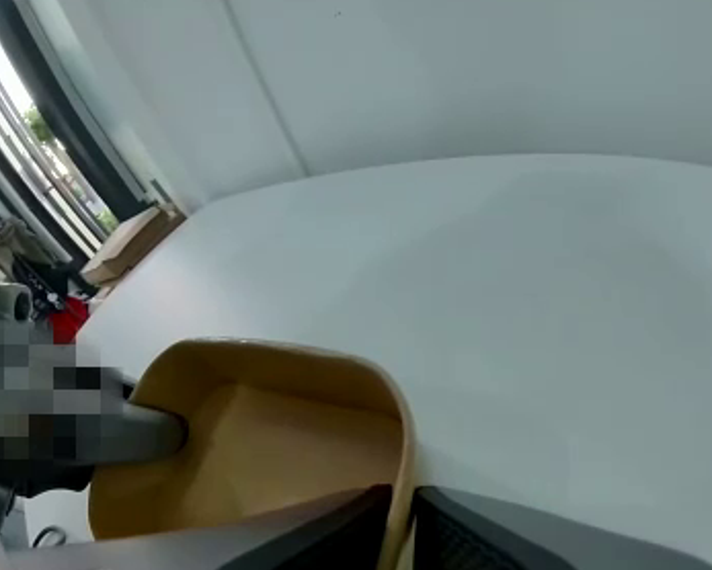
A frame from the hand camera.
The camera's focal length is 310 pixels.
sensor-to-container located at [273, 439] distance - 14.9 centimetres
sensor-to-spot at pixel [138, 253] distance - 66.0 centimetres
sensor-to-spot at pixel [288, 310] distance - 26.1 centimetres
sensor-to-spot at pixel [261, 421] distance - 15.6 centimetres
